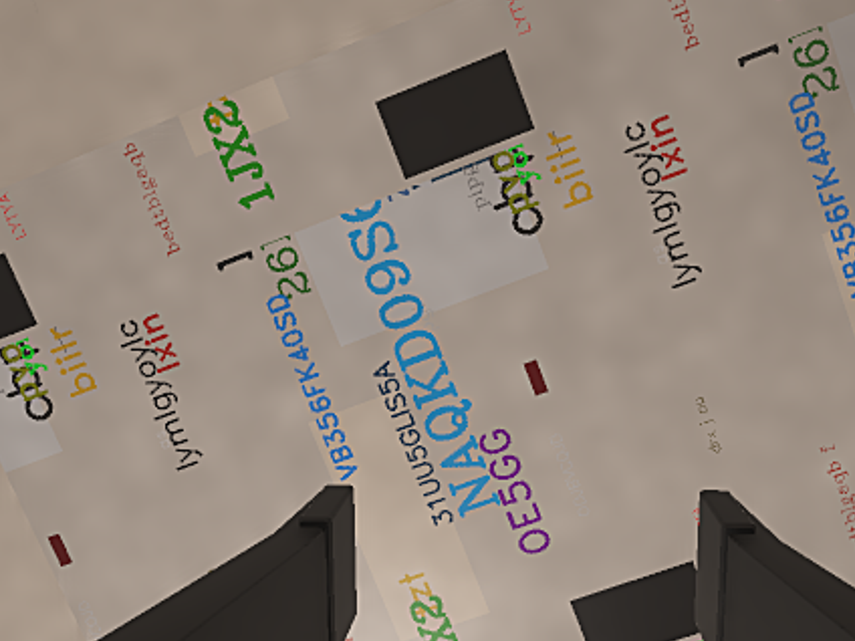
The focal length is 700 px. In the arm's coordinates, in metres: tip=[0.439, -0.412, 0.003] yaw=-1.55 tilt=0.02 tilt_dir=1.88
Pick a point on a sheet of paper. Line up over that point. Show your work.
Sheet of paper: at (539, 319)
Going straight down, the gripper lands at: (531, 426)
Offset right in the picture: about 0.003 m
Offset up in the picture: about 0.031 m
Picture right, in the arm's axes = (cos(yaw), sin(yaw)) = (cos(-1.55), sin(-1.55)) = (0.021, -1.000)
Picture up, in the arm's axes = (-sin(yaw), cos(yaw)) = (1.000, 0.021)
Move = offset right * picture right + offset up * picture up = 0.003 * (0.021, -1.000) + 0.031 * (1.000, 0.021) = (0.031, -0.002) m
Goal = tip + move = (0.439, -0.412) + (0.031, -0.002) = (0.470, -0.414) m
Length of the move = sqrt(0.031^2 + (-0.002)^2) = 0.031 m
Already lined up (within 0.02 m)? 0.031 >= 0.02, so no
